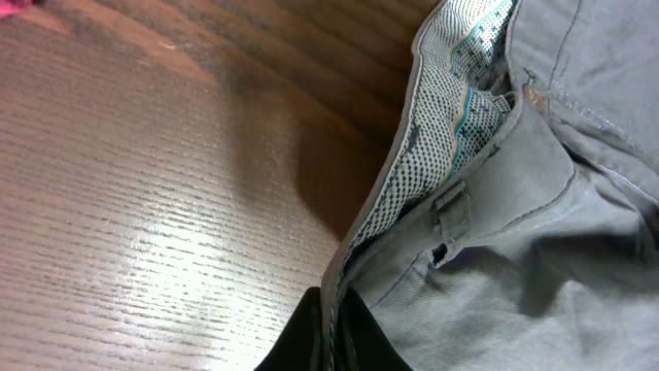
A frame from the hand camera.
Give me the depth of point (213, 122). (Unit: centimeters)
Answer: 15.4 centimetres
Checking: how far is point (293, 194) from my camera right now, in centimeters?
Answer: 16.9 centimetres
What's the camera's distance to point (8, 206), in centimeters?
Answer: 14.1 centimetres
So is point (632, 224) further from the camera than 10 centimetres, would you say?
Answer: yep
